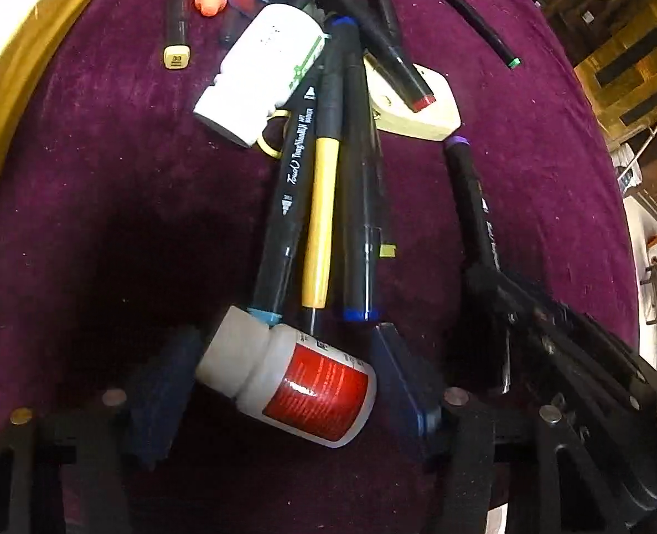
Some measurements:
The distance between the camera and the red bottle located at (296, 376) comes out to 10.0 centimeters.
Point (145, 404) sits 6.8 centimeters from the camera.
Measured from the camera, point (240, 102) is 12.0 centimeters away.
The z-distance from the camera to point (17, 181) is 9.9 centimeters.
